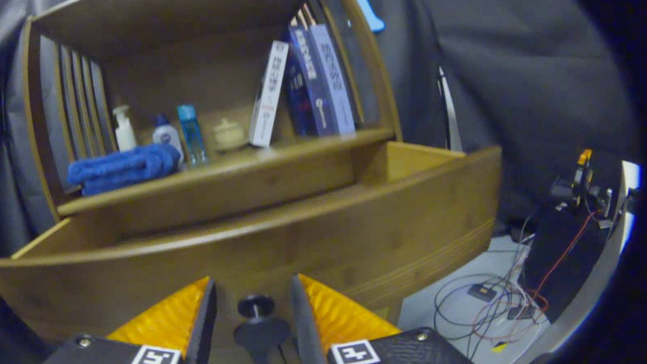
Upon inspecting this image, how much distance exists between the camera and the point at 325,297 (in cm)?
12.0

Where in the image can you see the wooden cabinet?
[204,119]

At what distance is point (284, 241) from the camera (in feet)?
0.49

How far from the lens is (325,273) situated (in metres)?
0.17

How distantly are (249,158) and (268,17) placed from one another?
46.8 cm

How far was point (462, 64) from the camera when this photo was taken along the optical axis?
0.88 meters

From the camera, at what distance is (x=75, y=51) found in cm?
32.1

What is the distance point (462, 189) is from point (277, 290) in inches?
6.40

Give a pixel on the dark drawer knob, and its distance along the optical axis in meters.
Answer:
(255, 304), 0.143 meters

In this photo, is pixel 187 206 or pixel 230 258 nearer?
pixel 230 258

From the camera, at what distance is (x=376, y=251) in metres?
0.18

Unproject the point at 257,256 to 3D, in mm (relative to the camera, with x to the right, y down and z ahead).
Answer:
(-36, 49, 144)

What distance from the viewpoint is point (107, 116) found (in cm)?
48.3

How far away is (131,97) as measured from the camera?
20.79 inches

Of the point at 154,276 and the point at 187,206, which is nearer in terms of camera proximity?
the point at 154,276

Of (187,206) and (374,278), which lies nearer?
(374,278)

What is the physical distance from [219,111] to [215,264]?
0.59 meters

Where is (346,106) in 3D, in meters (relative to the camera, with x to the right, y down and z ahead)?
(0.050, -0.165, 0.502)

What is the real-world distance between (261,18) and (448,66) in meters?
0.80
